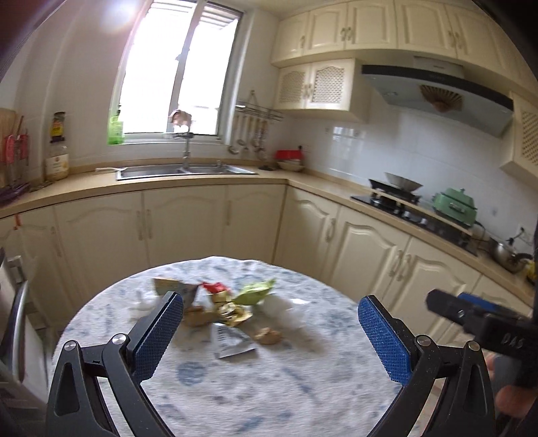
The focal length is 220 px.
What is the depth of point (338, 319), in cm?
34.7
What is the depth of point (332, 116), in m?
1.42
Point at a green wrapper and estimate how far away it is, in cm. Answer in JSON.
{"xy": [255, 291], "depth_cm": 33.8}
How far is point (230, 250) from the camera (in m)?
1.23
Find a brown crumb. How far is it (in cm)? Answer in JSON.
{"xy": [268, 335], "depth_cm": 28.3}
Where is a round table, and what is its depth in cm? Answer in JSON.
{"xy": [256, 397], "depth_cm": 20.1}
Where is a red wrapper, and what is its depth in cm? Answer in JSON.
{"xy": [215, 286], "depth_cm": 34.6}
